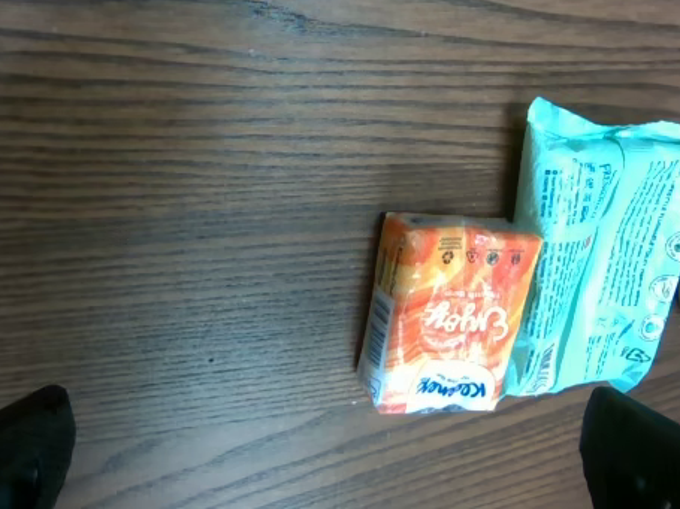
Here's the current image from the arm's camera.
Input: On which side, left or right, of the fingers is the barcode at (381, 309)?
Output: Right
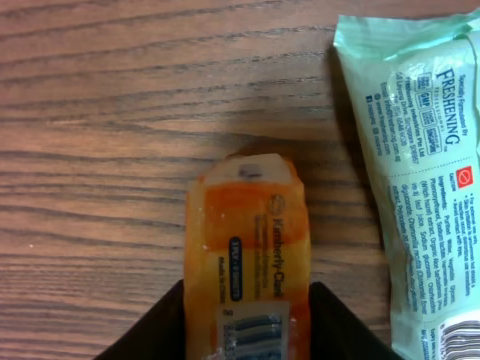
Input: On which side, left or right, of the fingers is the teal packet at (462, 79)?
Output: Right
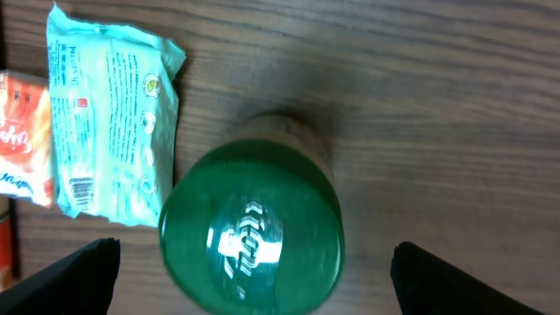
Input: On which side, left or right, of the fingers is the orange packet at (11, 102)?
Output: Left
